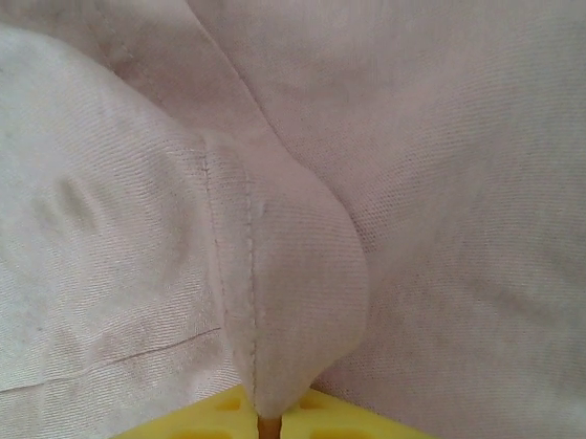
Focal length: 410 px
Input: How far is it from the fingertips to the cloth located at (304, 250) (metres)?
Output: Approximately 0.038 metres.
